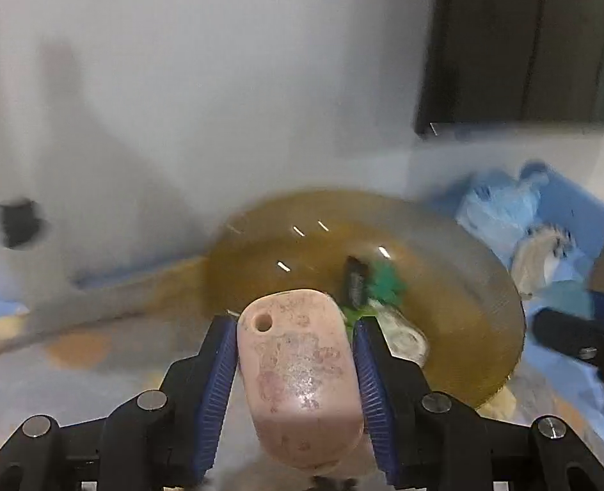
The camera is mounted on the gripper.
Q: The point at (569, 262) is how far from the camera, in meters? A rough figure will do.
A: ~0.46 meters
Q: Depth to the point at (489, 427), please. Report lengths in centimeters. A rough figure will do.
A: ~8 centimeters
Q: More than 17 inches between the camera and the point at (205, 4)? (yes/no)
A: No
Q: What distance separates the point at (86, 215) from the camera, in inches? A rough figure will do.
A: ~13 inches
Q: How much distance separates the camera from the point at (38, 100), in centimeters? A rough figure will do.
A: ~25 centimeters
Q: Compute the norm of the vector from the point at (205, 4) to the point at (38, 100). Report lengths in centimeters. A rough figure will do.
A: ~16 centimeters
